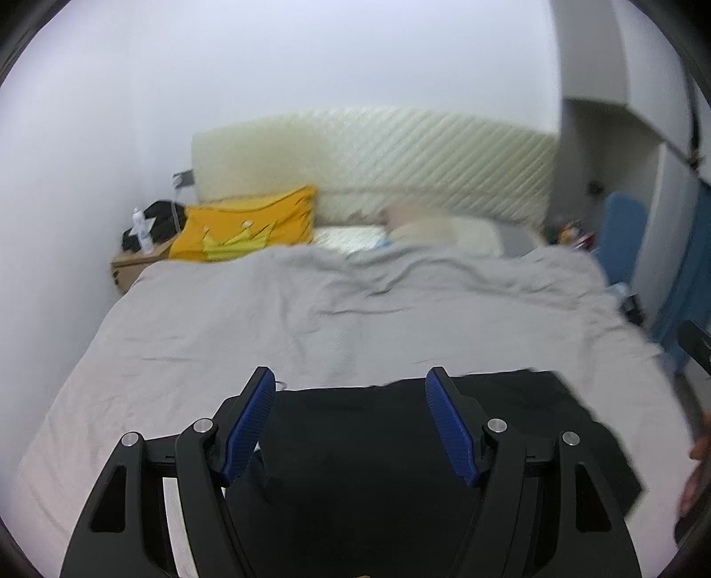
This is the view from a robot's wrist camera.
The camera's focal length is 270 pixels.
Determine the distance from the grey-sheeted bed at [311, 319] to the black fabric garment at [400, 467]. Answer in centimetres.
42.5
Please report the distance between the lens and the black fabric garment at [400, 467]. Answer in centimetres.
23.3
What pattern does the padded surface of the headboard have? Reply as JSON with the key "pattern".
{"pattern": "quilted diamonds"}
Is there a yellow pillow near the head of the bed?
Yes, on the left side.
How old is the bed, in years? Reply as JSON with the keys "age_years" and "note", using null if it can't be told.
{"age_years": null, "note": "The bed's age can't be told from the photo."}
